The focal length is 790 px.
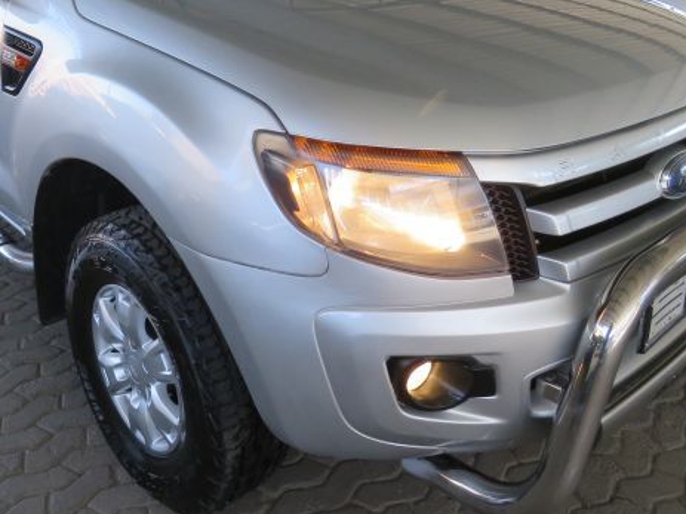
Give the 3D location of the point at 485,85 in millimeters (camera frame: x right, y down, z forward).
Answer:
(294, -358, 1649)

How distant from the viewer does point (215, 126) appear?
5.22ft

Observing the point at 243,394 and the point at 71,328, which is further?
the point at 71,328

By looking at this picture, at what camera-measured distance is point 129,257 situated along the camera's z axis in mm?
1824

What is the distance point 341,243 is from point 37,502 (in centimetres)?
130

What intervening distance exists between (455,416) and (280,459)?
0.57m

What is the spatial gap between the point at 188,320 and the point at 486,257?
657 millimetres

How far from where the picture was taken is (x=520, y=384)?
162 cm

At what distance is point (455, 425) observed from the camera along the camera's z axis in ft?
5.41

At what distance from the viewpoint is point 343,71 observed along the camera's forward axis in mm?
1623

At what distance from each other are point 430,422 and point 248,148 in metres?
0.66

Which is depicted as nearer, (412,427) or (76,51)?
(412,427)

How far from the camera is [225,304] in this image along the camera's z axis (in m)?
1.64

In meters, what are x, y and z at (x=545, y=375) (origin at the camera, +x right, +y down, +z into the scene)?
(0.40, 0.23, 1.65)

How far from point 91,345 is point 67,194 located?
1.42ft

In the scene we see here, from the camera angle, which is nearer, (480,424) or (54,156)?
(480,424)

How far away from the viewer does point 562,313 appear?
1.60 m

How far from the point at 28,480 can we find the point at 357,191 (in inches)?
56.5

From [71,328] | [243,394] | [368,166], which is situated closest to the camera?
[368,166]

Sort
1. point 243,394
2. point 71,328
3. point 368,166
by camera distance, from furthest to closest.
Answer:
point 71,328 > point 243,394 > point 368,166

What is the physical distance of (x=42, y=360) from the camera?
2.86 meters

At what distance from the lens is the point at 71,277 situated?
210cm

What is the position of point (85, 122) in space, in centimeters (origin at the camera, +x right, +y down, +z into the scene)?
(-63, -33, 188)
